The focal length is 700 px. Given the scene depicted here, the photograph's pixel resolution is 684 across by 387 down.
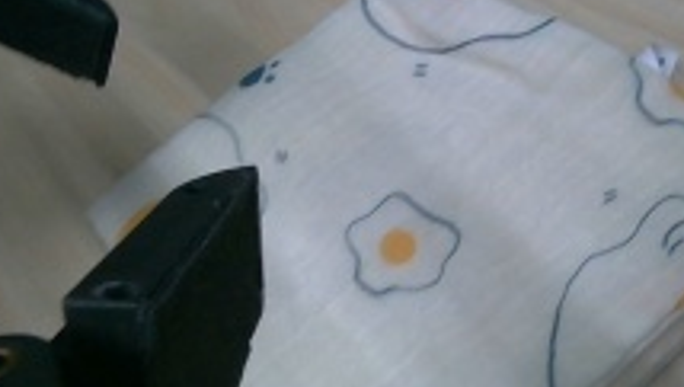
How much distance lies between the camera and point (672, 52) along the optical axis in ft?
0.618

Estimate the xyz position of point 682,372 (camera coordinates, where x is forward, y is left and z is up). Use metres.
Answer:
(0.166, -0.085, -0.045)

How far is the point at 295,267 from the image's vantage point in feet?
0.647

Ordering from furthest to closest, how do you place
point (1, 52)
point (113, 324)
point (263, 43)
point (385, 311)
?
point (1, 52) → point (263, 43) → point (385, 311) → point (113, 324)

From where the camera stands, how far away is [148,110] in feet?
0.844

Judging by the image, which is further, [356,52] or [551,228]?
[356,52]

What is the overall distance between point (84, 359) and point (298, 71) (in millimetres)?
165

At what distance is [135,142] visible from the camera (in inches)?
9.94

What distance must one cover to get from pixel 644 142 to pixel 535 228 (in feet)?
0.116

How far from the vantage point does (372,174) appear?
20.0 cm

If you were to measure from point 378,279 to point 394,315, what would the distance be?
1.1 centimetres

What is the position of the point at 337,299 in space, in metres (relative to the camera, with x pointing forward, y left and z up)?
(0.189, 0.001, -0.028)

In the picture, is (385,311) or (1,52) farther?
(1,52)

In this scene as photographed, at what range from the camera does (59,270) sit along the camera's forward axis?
0.238m

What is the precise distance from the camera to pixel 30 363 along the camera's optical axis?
66 mm

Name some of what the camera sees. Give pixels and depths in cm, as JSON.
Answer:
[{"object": "cloth", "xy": [452, 257], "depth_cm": 18.3}]

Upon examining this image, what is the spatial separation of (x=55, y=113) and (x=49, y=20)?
0.324ft

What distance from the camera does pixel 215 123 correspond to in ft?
0.743
